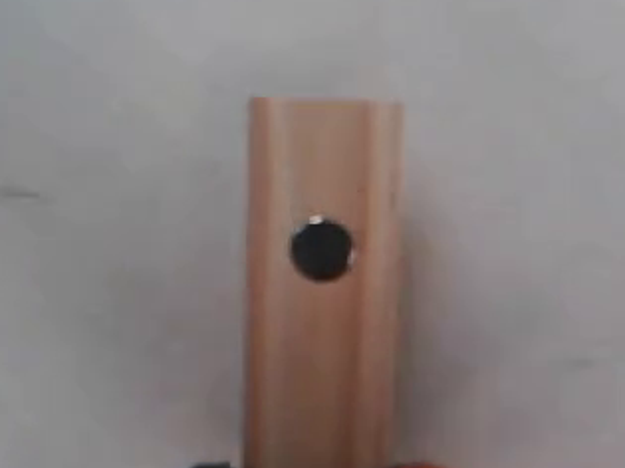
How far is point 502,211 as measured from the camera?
14.2cm

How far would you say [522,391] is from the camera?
146 millimetres

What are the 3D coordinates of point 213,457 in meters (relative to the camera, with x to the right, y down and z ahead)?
(-0.015, 0.034, 0.146)

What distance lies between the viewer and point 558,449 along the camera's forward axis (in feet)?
0.486

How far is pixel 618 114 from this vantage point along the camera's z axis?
0.140 m

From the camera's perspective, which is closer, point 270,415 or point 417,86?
point 270,415

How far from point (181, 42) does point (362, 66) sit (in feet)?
0.083

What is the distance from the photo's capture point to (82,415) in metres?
0.145

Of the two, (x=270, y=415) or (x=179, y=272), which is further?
(x=179, y=272)

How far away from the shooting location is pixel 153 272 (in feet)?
0.468

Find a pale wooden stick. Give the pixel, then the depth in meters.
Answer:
(320, 338), 0.104 meters

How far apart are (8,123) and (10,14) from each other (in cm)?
1.5

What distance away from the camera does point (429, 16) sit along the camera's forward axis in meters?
0.138

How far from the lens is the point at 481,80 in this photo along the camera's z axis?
13.9 cm

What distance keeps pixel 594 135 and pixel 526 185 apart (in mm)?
12

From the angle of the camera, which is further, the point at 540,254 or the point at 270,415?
the point at 540,254

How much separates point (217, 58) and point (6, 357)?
2.10 inches

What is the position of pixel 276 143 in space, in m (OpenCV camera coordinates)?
(-0.004, -0.009, 0.102)
